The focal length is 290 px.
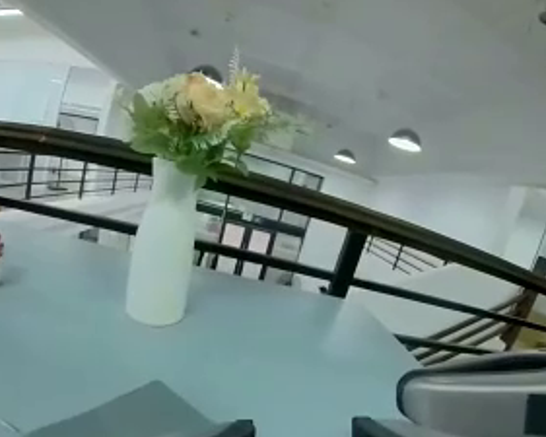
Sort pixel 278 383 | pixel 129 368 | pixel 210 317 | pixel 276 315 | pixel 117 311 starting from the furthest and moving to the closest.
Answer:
pixel 276 315, pixel 210 317, pixel 117 311, pixel 278 383, pixel 129 368

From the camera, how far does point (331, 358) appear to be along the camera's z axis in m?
0.446

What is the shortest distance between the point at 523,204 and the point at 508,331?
210.7cm

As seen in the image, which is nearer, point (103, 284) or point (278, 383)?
point (278, 383)

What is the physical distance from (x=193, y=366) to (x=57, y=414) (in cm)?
17.1

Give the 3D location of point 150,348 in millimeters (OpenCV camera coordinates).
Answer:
(-166, 166, 351)

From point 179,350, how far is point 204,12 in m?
4.646

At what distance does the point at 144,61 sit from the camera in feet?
14.690

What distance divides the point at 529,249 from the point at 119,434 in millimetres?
5265

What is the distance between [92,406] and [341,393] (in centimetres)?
30.9

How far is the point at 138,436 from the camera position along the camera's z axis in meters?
0.204

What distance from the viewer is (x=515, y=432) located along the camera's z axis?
8.0cm

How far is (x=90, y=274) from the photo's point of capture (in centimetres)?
51.3

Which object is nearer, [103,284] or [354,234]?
[103,284]

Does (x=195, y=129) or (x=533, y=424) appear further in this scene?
(x=195, y=129)

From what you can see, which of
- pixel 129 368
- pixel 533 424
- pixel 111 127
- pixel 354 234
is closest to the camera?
pixel 533 424

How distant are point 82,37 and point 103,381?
14.789ft

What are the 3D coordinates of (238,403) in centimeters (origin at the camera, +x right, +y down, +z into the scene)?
(-4.4, 20.7, 29.1)

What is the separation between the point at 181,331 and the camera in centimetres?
41.5

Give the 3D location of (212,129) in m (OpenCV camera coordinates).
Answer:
(-0.069, -0.103, 0.339)

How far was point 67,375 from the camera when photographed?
256 mm

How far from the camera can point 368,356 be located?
48.4 cm

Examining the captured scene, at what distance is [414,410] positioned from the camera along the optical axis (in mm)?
112
